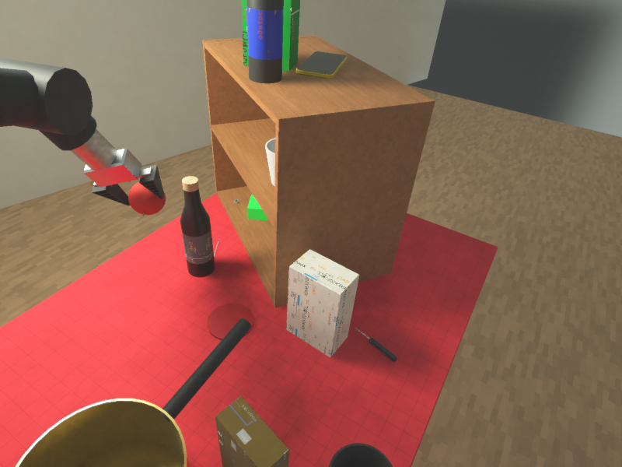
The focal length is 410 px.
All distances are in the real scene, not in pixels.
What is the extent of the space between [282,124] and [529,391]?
5.477 feet

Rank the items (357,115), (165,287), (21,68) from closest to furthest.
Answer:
(21,68)
(357,115)
(165,287)

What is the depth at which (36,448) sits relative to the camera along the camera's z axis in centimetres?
50.2

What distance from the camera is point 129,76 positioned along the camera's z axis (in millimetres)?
2582

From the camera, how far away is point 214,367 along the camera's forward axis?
59.1 centimetres

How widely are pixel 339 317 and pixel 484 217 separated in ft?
7.566

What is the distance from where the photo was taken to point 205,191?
2726 millimetres

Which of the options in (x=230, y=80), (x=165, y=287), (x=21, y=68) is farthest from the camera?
(x=230, y=80)

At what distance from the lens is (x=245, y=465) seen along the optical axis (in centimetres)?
48.2

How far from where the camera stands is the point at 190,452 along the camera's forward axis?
2.010ft

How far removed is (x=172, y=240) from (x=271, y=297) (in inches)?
12.41

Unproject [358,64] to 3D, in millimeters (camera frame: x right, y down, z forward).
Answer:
(99, -356, 856)

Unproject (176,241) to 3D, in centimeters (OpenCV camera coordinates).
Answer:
(-33.0, 2.0, 99.4)

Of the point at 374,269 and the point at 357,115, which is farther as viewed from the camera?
the point at 374,269

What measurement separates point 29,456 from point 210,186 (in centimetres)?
238.9

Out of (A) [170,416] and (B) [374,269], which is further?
(B) [374,269]

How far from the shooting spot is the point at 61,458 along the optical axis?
546 mm

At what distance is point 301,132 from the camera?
0.627m

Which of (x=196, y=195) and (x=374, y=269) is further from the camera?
(x=374, y=269)

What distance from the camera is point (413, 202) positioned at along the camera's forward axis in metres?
2.794

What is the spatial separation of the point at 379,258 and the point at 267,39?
495mm

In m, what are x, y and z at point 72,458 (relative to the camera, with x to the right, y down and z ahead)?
(-0.330, 0.311, 0.564)

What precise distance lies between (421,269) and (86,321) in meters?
0.727
